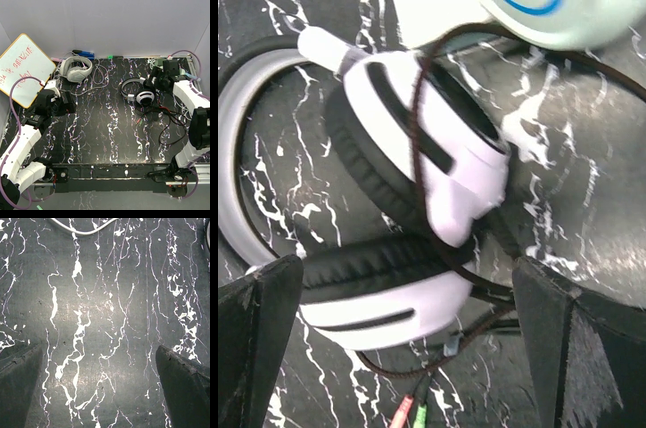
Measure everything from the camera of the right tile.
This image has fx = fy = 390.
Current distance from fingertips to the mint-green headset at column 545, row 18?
10.9 centimeters
